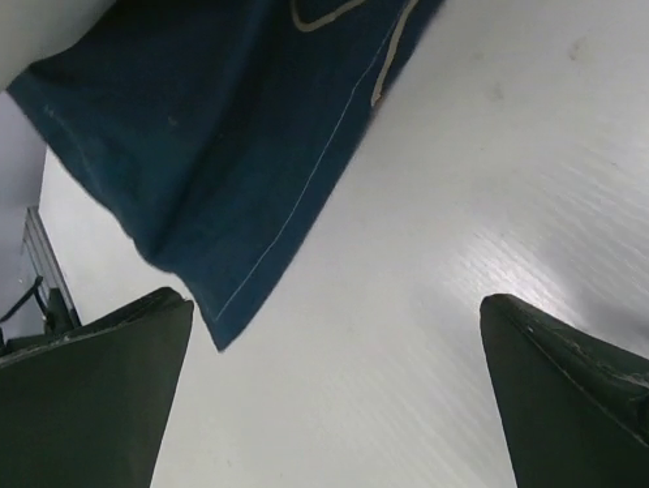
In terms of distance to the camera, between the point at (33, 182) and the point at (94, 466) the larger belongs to the point at (33, 182).
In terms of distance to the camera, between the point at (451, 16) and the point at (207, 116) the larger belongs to the point at (207, 116).
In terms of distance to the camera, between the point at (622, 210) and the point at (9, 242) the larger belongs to the point at (9, 242).
